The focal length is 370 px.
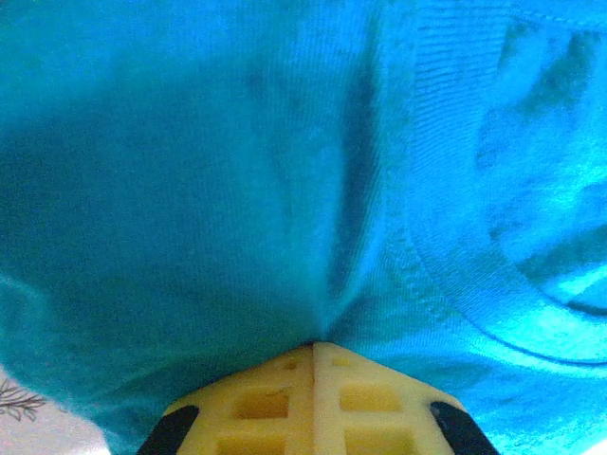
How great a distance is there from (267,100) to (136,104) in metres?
0.023

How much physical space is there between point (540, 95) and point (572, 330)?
65 mm

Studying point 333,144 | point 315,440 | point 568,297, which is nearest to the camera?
point 315,440

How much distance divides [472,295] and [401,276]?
21 mm

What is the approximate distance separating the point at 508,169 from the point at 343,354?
5.9 centimetres

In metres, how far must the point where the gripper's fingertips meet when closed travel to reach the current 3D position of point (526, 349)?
0.060

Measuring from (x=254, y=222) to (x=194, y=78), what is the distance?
0.092ft

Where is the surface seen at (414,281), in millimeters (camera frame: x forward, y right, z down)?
(87, 25, 12)

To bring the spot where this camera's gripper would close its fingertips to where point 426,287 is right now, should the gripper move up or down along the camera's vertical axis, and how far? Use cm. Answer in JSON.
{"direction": "up", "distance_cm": 2.0}

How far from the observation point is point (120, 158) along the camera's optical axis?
0.065 m

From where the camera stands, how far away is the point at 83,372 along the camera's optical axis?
73 millimetres

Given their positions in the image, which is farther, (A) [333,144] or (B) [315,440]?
(A) [333,144]

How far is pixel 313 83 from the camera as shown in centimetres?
7.0

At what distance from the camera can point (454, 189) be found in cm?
8.6

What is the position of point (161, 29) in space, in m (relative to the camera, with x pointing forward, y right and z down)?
(0.061, -0.024, -0.033)

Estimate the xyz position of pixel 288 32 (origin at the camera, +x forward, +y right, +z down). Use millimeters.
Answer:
(66, -3, -35)

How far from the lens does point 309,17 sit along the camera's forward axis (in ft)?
0.215

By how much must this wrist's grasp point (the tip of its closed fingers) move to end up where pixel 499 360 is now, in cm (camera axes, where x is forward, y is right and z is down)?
(0.8, 5.2, 0.3)

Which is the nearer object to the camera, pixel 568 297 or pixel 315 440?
pixel 315 440

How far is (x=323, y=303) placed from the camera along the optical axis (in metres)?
0.083

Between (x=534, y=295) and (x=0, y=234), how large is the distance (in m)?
0.118

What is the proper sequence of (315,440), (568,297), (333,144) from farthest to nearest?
(568,297)
(333,144)
(315,440)

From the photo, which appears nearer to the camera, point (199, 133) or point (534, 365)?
point (199, 133)

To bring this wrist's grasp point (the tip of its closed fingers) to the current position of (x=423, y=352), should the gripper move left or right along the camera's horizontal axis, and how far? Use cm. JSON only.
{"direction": "right", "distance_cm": 2.8}

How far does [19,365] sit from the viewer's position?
0.070 m

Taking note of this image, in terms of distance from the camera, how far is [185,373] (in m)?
0.078

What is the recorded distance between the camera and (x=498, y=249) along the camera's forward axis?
0.094 meters
